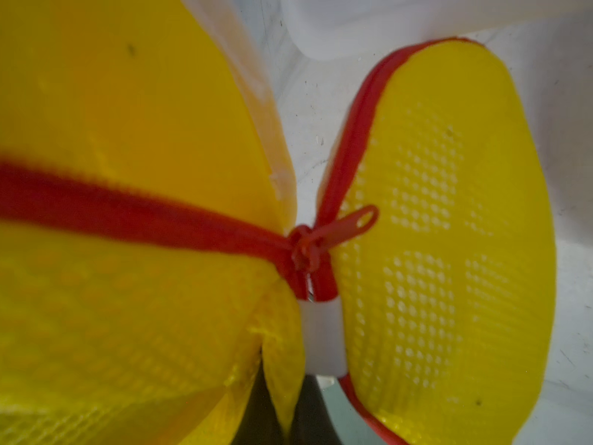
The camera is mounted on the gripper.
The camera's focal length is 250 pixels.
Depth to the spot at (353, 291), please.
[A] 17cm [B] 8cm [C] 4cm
B
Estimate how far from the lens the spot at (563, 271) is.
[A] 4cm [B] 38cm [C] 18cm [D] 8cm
C
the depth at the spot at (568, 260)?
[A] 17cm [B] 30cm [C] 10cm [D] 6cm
A
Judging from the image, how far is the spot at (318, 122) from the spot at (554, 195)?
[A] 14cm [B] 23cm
B
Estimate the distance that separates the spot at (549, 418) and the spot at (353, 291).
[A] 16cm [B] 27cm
B
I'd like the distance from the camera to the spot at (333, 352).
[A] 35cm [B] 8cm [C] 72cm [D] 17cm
B
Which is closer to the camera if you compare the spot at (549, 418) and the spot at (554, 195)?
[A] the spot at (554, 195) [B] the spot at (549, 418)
A
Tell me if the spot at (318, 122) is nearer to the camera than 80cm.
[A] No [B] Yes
B
